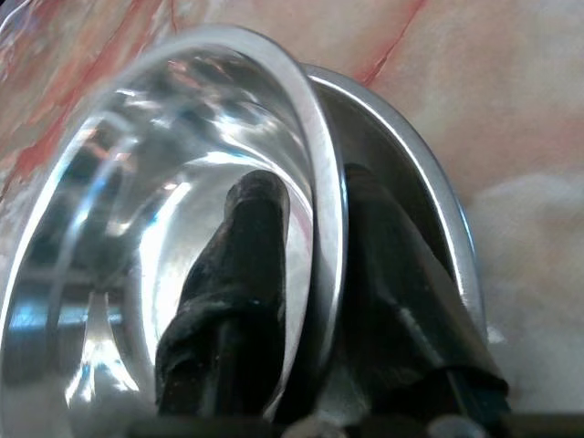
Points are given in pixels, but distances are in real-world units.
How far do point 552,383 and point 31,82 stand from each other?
1.655ft

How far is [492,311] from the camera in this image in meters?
0.095

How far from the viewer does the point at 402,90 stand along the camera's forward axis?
0.138m

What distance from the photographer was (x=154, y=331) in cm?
15.6

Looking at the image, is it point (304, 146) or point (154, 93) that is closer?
point (304, 146)

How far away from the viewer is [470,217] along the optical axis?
105 mm

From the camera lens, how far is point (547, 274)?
0.093m

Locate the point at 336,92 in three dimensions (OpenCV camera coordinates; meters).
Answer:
(0.017, -0.044, 0.134)

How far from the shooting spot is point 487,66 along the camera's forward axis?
126 mm

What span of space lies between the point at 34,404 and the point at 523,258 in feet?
0.575

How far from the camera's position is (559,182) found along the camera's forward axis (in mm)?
101

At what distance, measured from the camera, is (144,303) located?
0.161 m

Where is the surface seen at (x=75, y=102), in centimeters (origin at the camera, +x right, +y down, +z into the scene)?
(-18.3, -9.4, 31.3)

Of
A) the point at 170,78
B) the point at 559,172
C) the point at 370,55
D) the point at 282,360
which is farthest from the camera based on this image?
the point at 370,55

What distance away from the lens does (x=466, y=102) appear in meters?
0.124

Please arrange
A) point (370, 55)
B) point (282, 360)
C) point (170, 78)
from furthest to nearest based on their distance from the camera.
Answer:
point (370, 55) > point (170, 78) > point (282, 360)

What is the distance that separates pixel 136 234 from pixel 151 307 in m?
0.033

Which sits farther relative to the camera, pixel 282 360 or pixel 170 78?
pixel 170 78

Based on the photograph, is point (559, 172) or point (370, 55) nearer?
point (559, 172)

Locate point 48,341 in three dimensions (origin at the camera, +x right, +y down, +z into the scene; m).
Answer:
(-0.100, 0.054, 0.151)

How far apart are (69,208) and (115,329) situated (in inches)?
2.22

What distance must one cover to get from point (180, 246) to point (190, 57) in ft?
0.262
